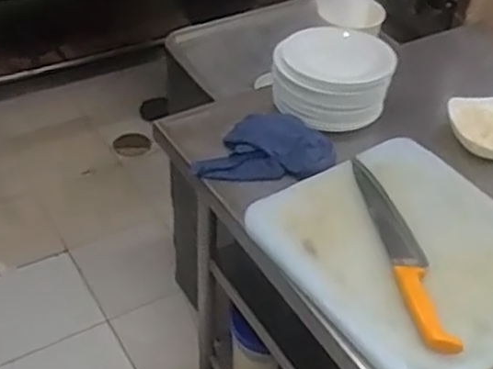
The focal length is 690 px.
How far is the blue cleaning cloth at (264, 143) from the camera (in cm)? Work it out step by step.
Endpoints: (192, 165), (335, 160)
Actual size: about 23.2 cm
Size in pixels = sqrt((335 - 192)^2 + (165 - 160)^2) = 143 px
Depth = focal length * actual size / size in pixels = 690 * 23.2 / 143 = 111.9 cm
